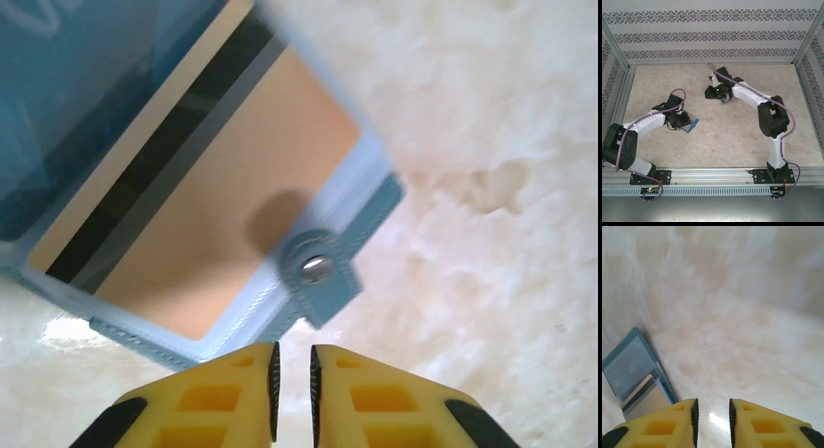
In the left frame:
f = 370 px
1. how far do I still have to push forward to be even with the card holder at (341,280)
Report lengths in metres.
The card holder at (341,280) is 0.032 m ahead.
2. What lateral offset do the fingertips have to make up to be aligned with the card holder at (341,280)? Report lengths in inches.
About 0.6 in right.
